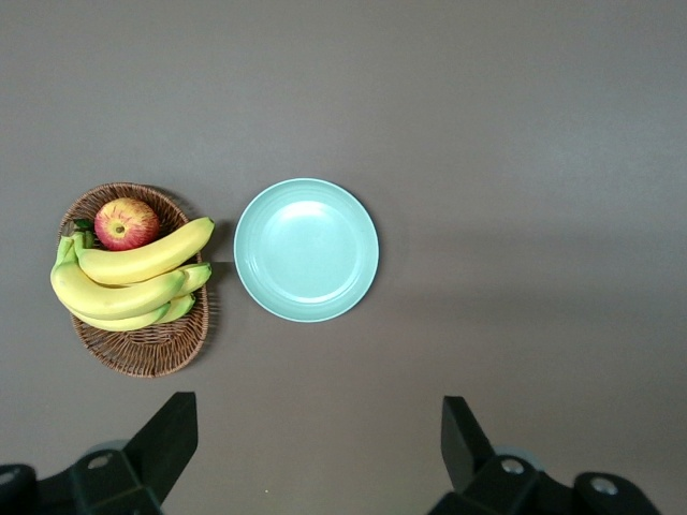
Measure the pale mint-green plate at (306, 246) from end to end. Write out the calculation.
True size ≈ 19.7 cm
Opposite edges: (234, 249), (378, 249)
Apparent size = 378 − 234 = 144 px
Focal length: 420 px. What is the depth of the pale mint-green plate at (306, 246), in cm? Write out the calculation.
Depth = focal length × true size / apparent size = 420 × 19.7 / 144 = 57.5 cm
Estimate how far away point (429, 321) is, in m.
0.60
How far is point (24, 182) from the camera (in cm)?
59.4
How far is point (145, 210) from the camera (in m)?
0.54
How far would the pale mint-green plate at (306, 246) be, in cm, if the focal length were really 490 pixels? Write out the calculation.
Depth = focal length × true size / apparent size = 490 × 19.7 / 144 = 67.0 cm
